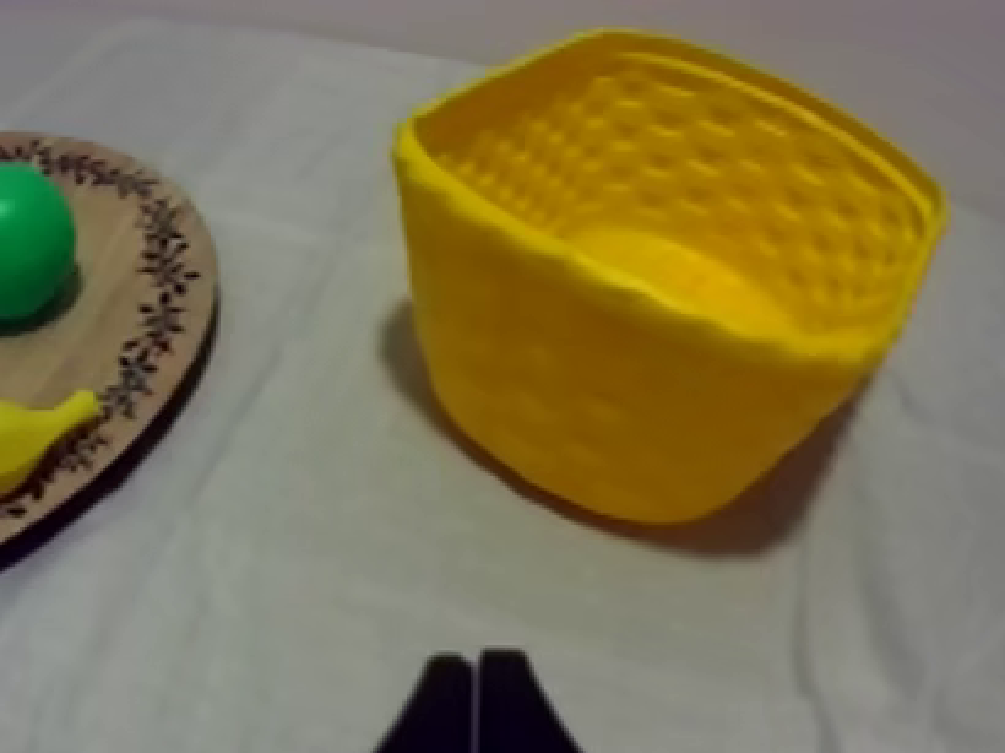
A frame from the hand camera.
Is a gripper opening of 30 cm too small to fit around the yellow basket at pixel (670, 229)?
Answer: no
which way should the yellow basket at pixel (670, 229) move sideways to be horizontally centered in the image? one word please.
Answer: left
